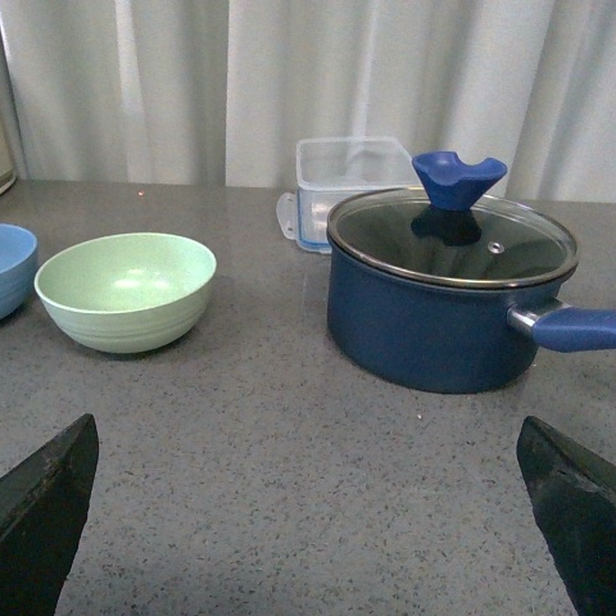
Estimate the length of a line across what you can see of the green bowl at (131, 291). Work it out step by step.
Physical size ≈ 12.2 cm
Edges: (37, 292), (209, 292)
Size in the image = 209 − 37 = 172 px
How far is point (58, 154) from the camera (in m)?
0.757
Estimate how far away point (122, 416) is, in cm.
33.0
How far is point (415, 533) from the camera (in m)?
0.256
